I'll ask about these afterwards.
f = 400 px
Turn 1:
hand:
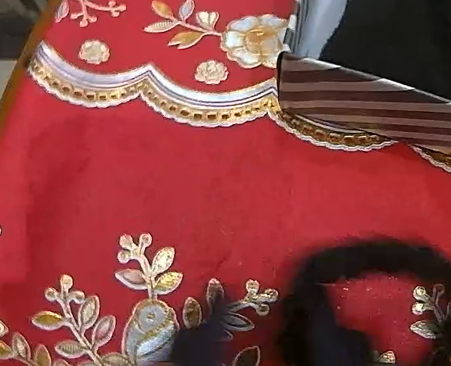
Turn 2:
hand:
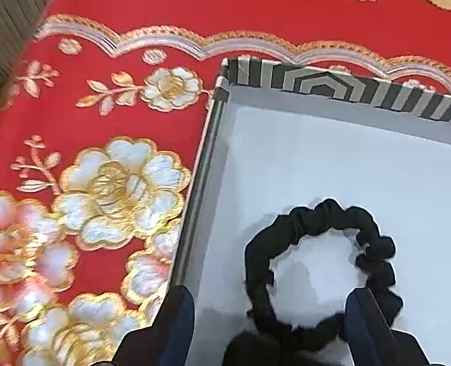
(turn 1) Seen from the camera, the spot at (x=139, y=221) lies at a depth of 5.5 inches.
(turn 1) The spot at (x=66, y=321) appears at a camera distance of 5.1 inches.
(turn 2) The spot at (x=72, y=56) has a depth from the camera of 8.3 inches.
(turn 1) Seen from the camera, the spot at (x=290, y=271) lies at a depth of 5.1 inches.
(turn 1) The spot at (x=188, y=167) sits 5.7 inches from the camera.
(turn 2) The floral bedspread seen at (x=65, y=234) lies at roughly 7.0 inches from the camera.
